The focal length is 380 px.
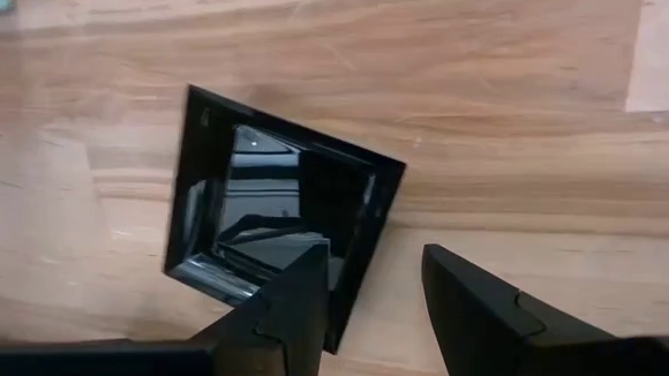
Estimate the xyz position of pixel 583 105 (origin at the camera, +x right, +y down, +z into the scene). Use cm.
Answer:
(6.2, -2.0, 9.1)

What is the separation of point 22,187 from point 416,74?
6.48 inches

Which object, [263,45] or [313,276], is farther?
[263,45]

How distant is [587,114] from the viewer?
0.298 feet

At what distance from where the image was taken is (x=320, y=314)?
3.46 inches

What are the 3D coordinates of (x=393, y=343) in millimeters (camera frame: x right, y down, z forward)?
(20, 51, 123)

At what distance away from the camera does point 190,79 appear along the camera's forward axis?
0.122 m

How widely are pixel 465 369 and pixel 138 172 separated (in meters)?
0.123

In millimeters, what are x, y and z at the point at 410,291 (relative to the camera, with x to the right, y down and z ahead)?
(24, 32, 116)

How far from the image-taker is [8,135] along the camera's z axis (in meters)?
0.153

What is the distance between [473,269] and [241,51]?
0.090 metres

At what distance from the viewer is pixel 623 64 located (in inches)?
3.39

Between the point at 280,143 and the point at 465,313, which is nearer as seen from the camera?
the point at 465,313

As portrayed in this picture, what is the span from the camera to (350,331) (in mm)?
127

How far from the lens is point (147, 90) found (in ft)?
0.419

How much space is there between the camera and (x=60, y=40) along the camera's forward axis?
133mm

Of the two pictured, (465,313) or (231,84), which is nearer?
(465,313)

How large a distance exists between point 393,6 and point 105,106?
0.344 ft

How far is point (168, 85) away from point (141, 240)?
0.061 metres

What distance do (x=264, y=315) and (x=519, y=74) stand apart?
3.26 inches

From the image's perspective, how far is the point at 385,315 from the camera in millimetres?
121

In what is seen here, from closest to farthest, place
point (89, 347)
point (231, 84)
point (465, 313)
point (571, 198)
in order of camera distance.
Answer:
point (89, 347) → point (465, 313) → point (571, 198) → point (231, 84)

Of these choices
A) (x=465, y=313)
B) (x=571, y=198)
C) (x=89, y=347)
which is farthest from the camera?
(x=571, y=198)
